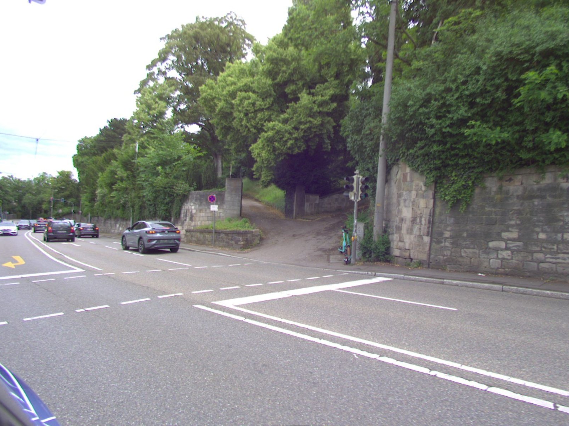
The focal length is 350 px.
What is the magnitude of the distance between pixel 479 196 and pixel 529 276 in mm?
2536

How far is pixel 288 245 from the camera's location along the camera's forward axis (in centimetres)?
1810

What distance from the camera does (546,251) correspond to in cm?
901

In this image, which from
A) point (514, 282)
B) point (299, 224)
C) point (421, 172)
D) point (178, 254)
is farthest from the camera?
point (299, 224)

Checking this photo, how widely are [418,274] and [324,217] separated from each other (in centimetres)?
1408

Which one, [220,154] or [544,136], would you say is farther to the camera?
[220,154]

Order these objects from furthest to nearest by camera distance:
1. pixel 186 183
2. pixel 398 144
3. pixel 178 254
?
1. pixel 186 183
2. pixel 178 254
3. pixel 398 144

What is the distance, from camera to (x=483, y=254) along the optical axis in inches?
396

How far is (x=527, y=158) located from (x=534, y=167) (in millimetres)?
662

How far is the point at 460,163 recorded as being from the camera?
1059cm

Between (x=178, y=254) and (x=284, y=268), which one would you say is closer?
(x=284, y=268)

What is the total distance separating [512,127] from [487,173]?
1.49 meters

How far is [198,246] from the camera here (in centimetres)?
2201

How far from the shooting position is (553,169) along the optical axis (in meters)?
9.06

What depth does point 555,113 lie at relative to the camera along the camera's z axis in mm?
8430

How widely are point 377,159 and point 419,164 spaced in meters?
2.14

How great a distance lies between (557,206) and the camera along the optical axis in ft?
29.3

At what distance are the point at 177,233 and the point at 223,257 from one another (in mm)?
2538

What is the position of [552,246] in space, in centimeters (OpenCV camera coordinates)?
(698, 84, 893)

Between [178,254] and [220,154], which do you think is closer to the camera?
[178,254]

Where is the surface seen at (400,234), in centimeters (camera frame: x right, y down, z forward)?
(403, 72, 1219)

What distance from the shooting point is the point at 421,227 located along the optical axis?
450 inches

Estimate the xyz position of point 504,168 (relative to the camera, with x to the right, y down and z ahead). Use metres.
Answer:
(6.30, -1.24, 9.89)
